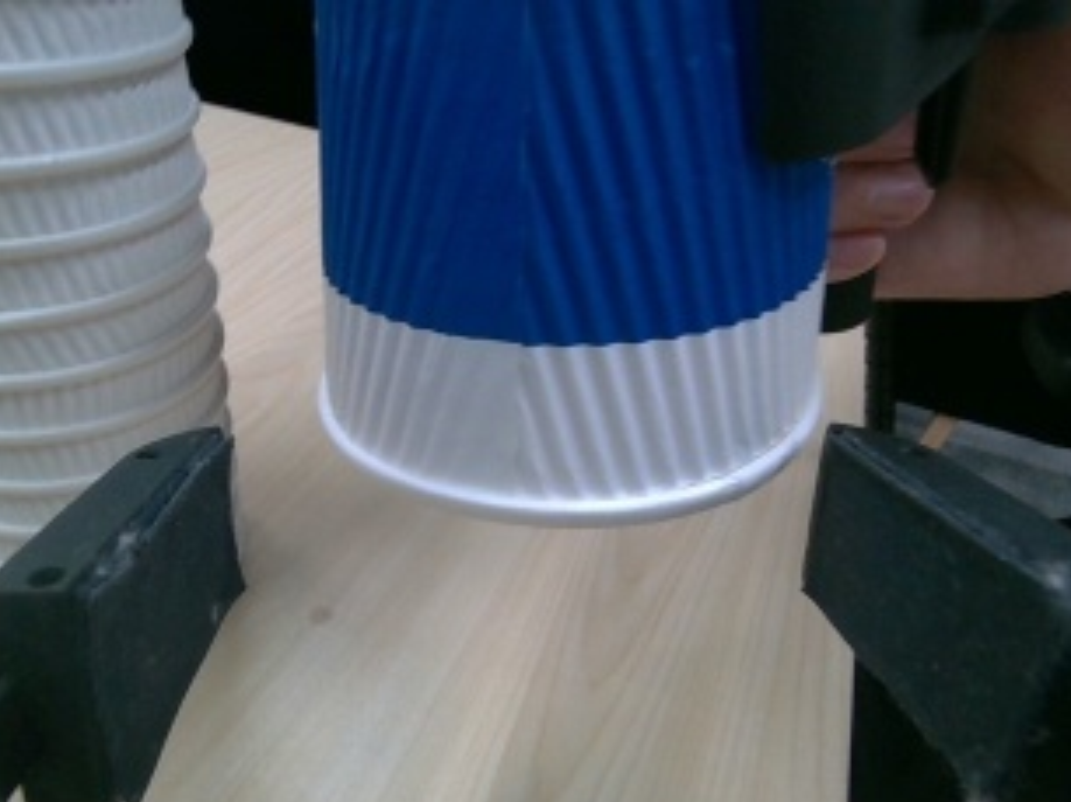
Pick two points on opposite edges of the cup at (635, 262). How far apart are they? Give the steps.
Physical span ≈ 6.6 cm
Endpoints: (327, 262), (820, 262)
Apparent span = 820 - 327 = 493 px
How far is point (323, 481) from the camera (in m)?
0.277
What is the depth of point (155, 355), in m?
0.171
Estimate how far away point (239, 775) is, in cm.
18.9
